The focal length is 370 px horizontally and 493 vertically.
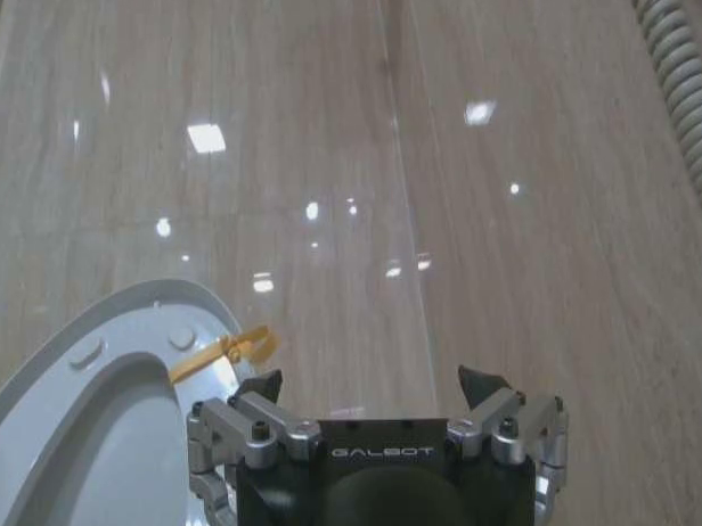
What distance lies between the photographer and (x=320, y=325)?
0.74 meters

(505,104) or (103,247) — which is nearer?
(505,104)

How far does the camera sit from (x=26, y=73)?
0.94 metres

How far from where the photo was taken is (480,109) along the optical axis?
45.9 cm

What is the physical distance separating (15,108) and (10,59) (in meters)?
0.13

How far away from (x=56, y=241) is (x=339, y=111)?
0.67 meters

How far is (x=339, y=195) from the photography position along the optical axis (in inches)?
33.85

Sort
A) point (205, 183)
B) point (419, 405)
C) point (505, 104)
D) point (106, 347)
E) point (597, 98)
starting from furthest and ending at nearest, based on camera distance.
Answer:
point (205, 183)
point (419, 405)
point (106, 347)
point (505, 104)
point (597, 98)

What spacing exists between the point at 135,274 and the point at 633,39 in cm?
83.3

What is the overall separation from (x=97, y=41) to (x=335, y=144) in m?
0.68

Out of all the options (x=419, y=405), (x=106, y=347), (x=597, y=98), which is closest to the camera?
(x=597, y=98)

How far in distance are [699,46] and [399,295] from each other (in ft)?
2.04

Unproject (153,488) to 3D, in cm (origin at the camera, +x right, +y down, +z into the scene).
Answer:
(-25.0, 21.5, 46.0)

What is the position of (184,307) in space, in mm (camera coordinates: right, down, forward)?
(-247, 50, 546)

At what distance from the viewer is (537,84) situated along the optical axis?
339mm

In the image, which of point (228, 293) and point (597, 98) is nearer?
point (597, 98)

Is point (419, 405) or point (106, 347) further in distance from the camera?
point (419, 405)

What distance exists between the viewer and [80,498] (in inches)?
18.61

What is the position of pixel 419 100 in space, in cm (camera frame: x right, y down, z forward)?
(13.8, -24.1, 72.0)

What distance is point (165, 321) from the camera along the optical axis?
20.37 inches

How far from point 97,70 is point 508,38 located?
1.01 meters

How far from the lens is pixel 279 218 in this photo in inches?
32.62

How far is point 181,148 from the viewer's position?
2.877 feet
